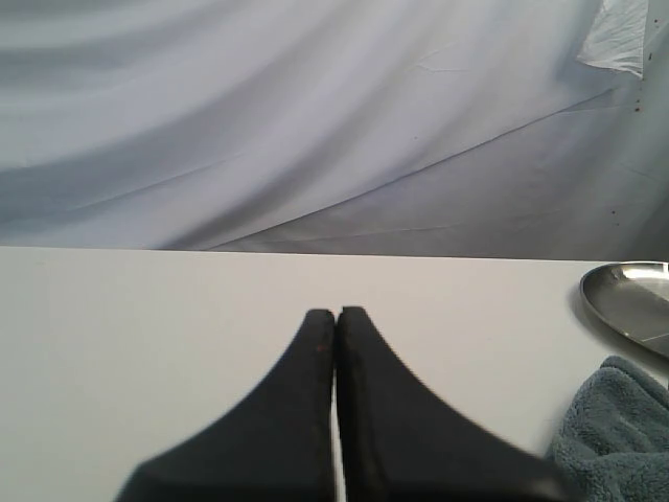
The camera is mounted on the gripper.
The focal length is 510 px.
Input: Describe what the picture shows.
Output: Two dark gripper fingers reach over a mostly empty white table, with a dark grey cloth and part of a round silver metal dish at the right edge and a white sheet hanging behind.
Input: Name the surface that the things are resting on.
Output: A plain white tabletop
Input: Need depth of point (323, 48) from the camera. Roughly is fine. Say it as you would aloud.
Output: Sixty-five centimetres
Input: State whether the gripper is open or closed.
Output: The gripper looks closed, with its two dark fingers nearly touching at the tips.
